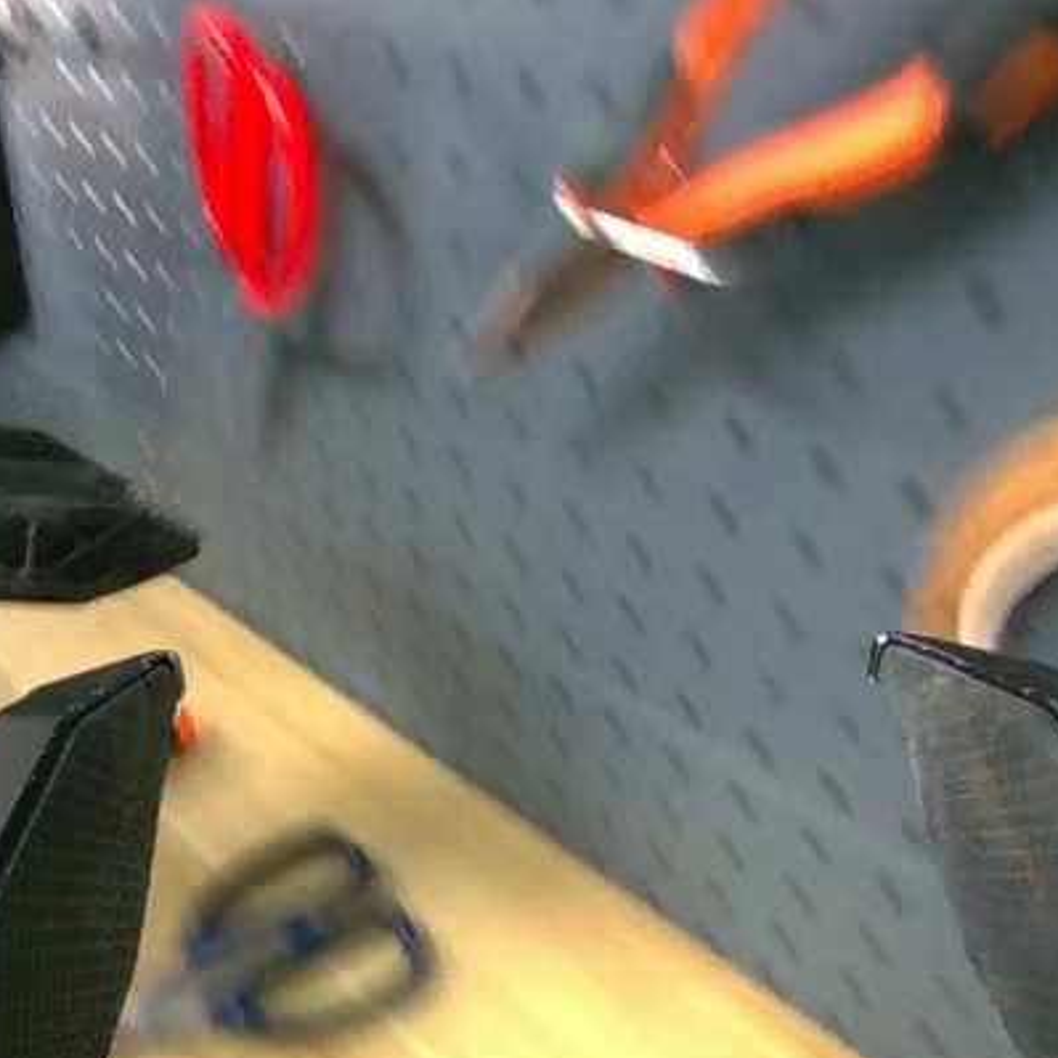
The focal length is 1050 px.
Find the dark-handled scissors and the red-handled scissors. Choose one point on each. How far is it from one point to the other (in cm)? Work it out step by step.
Dark-handled scissors: pixel (303, 947), depth ≈ 38.0 cm
Red-handled scissors: pixel (250, 117), depth ≈ 32.5 cm
Difference across the image ≈ 28.0 cm
Depth difference = 38.0 − 32.5 = 5.5 cm
Distance = √(difference across the image² + depth difference²) = √(28.0² + 5.5²) = 28.5 cm
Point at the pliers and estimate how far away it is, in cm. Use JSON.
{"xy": [844, 163], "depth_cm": 19.5}
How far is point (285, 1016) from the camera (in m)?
0.358
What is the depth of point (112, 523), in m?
0.248
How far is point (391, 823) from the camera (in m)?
0.432
